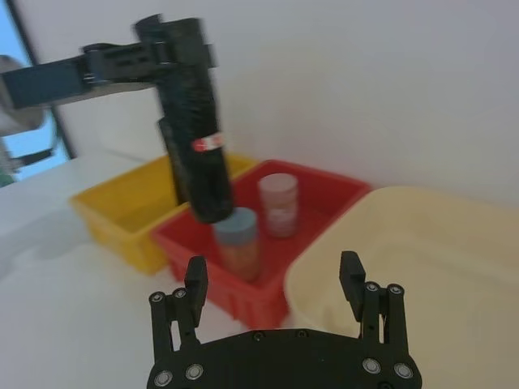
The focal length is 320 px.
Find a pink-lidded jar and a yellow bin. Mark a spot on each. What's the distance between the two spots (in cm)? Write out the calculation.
Pink-lidded jar: pixel (278, 188), depth ≈ 41.8 cm
Yellow bin: pixel (119, 210), depth ≈ 52.6 cm
Difference across the image ≈ 25.9 cm
Depth difference = 52.6 − 41.8 = 10.8 cm
Total distance = √(difference across the image² + depth difference²) = √(25.9² + 10.8²) = 28.1 cm
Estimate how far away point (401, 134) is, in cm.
40.2
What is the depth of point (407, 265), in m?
0.393
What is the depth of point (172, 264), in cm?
38.0
